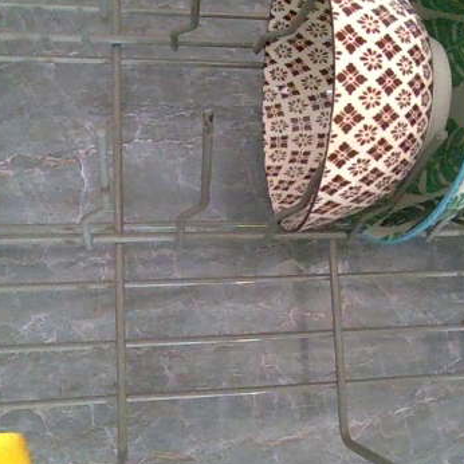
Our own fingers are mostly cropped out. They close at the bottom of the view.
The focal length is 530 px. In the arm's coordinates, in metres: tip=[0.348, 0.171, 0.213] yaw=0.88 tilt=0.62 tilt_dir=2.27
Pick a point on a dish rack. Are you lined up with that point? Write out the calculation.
Dish rack: at (117, 280)
Spot straight below the gripper: (204, 383)
Error right in the image: about -0.044 m
Error up in the image: about 0.052 m
Image right, in the arm's axes = (cos(yaw), sin(yaw)) = (cos(0.88), sin(0.88)) = (0.637, 0.771)
Image up, in the arm's axes = (-sin(yaw), cos(yaw)) = (-0.771, 0.637)
Move = error right * image right + error up * image up = -0.044 * (0.637, 0.771) + 0.052 * (-0.771, 0.637) = (-0.068, -0.001) m
Goal = tip + move = (0.348, 0.171) + (-0.068, -0.001) = (0.280, 0.170) m
Distance to move = sqrt((-0.068)^2 + (-0.001)^2) = 0.068 m
Lined up (within 0.02 m)? 0.068 >= 0.02, so no
